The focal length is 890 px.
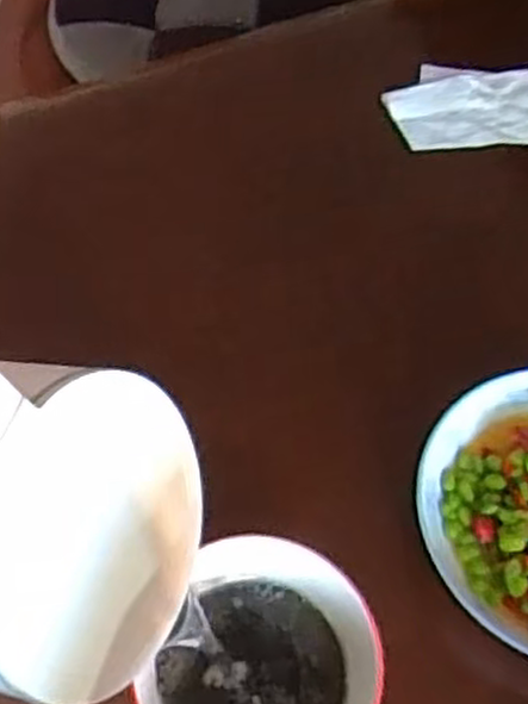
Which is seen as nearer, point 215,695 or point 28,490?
point 28,490

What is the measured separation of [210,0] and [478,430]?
2.957 ft

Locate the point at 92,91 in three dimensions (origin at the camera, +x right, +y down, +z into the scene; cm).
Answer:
(-14.2, -21.6, 72.8)

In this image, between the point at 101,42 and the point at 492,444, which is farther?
the point at 101,42

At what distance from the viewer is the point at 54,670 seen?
1.060 ft

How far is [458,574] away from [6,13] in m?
1.101

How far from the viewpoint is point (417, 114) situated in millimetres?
708

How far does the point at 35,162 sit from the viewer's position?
698 millimetres

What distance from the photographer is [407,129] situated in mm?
702

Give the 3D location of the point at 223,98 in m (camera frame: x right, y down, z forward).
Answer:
(-0.033, -0.207, 0.724)

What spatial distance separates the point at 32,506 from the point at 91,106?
1.572 ft

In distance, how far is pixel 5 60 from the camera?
126.9 cm

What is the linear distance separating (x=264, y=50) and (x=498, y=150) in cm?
21.4

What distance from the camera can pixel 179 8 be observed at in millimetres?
1243

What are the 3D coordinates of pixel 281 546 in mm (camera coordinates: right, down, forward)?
(9, 100, 459)

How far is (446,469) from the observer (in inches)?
20.97

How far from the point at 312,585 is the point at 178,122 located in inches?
16.23

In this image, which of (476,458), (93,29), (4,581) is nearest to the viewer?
(4,581)

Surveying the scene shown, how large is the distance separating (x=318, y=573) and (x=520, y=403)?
18.2 centimetres

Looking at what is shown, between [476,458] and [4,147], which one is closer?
[476,458]

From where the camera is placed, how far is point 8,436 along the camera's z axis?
0.301 m

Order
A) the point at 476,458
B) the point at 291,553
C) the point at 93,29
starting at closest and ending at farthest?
the point at 291,553 → the point at 476,458 → the point at 93,29

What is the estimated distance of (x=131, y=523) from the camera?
13.83 inches
